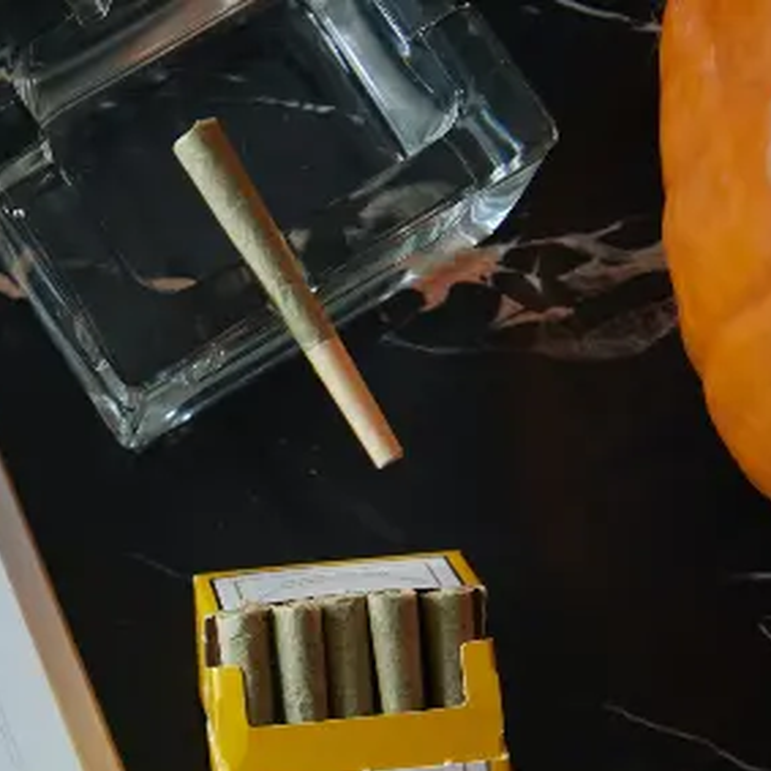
Give your best guess for how wide the white rolled cigarette near (284,281) is. [centimeters]

0.8 cm

How long would the white rolled cigarette near (284,281) be if I held it up to a ruler in centimeters?

7.0 cm

Estimate the distance between the camera and the white rolled cigarette near (284,281). [centimeters]

44.2 cm

